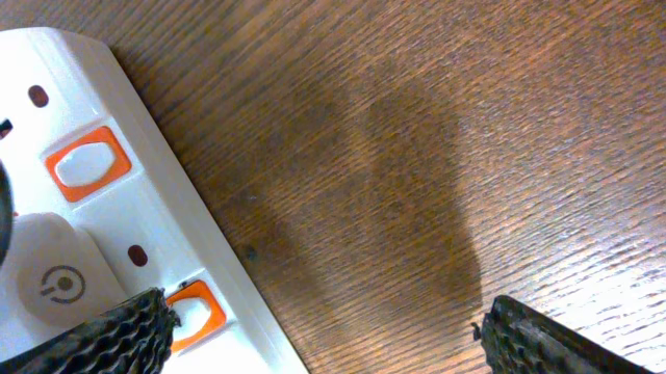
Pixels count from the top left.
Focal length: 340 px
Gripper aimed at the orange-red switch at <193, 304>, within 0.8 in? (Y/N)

N

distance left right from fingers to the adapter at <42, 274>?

65 mm to the left

